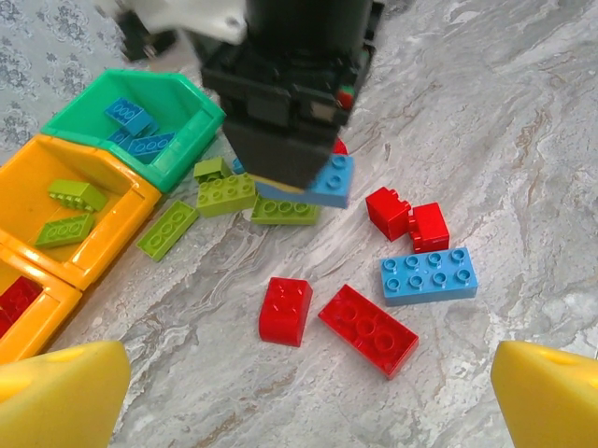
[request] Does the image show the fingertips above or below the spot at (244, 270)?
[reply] below
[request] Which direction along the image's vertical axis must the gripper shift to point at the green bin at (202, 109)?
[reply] up
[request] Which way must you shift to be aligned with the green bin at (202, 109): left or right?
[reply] left
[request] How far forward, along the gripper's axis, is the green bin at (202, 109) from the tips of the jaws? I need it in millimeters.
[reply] 363
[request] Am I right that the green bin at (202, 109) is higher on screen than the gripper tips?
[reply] yes
